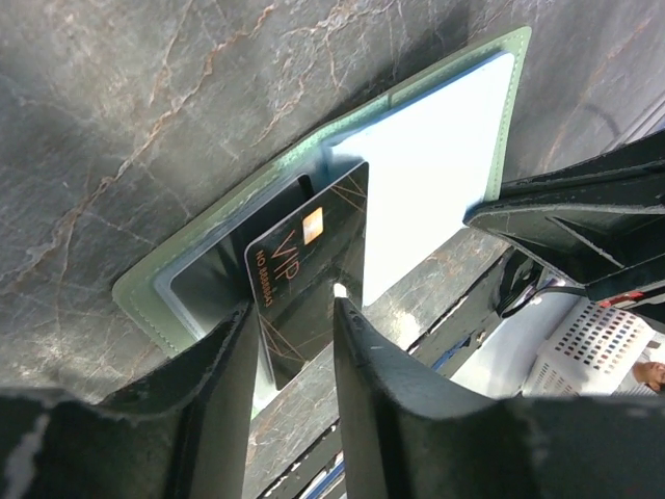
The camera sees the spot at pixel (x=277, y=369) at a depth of 7 inches.
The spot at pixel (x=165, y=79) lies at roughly 4 inches from the camera.
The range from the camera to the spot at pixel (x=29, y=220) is 4 inches.
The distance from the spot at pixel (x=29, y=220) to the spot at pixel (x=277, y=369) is 4 inches.
